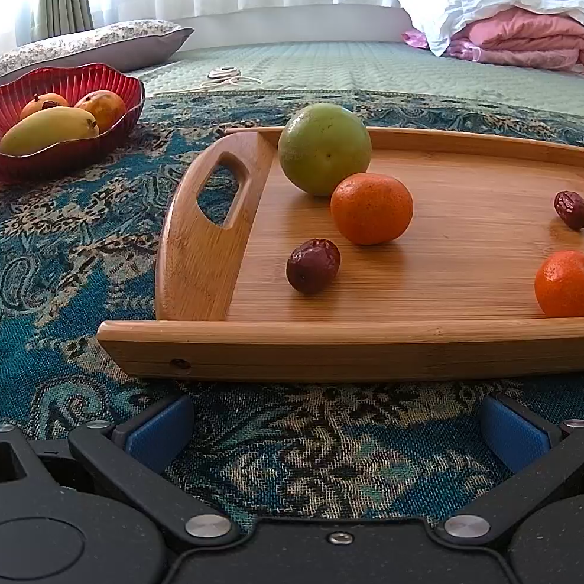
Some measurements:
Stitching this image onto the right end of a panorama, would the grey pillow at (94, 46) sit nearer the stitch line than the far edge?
yes

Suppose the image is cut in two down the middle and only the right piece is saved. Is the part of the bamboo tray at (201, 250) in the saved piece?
no

